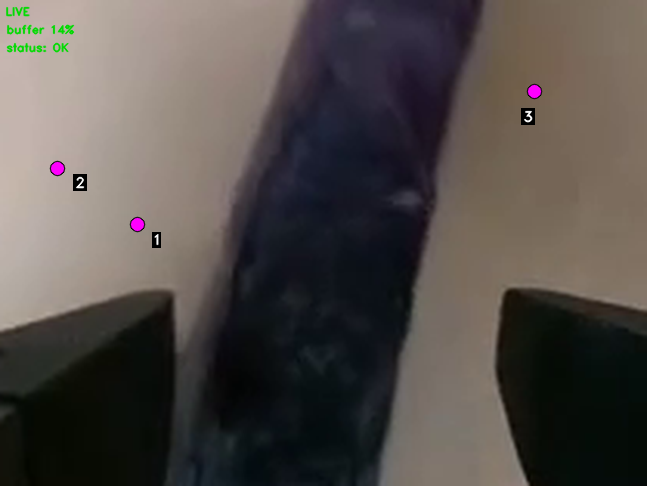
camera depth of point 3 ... 129mm
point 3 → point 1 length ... 56mm
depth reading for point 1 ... 139mm
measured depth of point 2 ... 137mm
